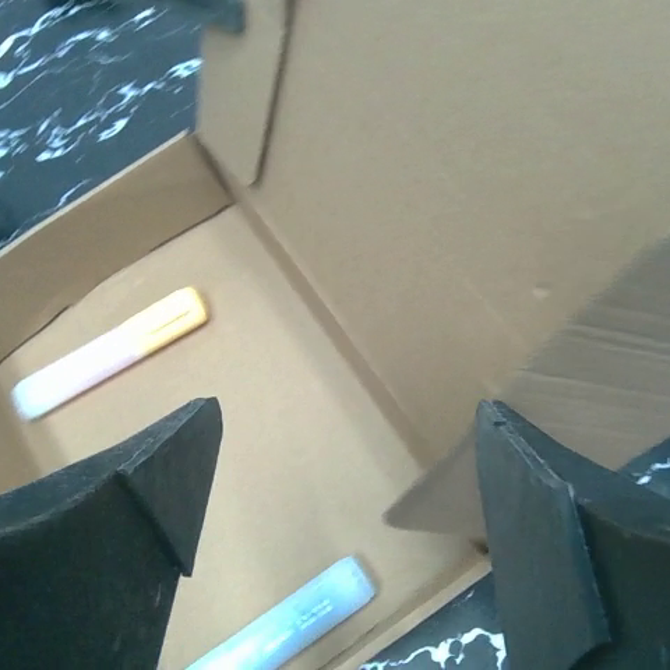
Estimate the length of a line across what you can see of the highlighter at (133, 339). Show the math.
True size: about 12.7 cm
Edge pixels: (16, 407), (201, 301)
Size in pixels = sqrt((201 - 16)^2 + (407 - 301)^2) = 213 px
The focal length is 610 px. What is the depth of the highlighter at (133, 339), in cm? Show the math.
Distance from the camera = focal length * true size / size in pixels = 610 * 12.7 / 213 = 36.4 cm
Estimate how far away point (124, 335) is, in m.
0.35
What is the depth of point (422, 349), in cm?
25.5
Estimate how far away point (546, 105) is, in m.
0.17
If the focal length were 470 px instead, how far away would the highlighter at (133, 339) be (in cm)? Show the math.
Distance from the camera = focal length * true size / size in pixels = 470 * 12.7 / 213 = 28.0 cm
